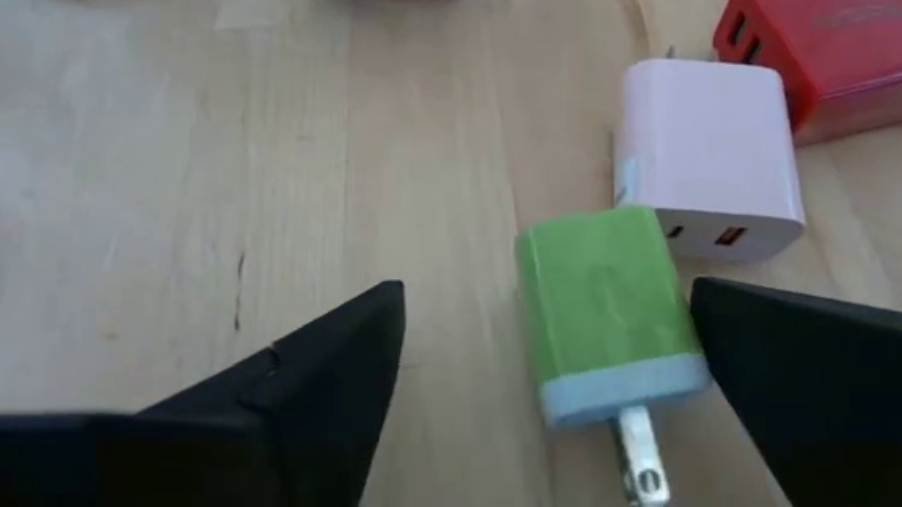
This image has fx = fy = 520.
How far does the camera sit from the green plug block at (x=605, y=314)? That's 10.1 cm.
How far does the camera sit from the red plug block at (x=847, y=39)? That's 13.6 cm.
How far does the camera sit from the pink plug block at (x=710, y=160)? That's 12.1 cm.
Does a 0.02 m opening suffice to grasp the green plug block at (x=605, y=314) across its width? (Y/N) N
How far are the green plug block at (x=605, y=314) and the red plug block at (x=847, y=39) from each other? It comes to 10.2 cm.
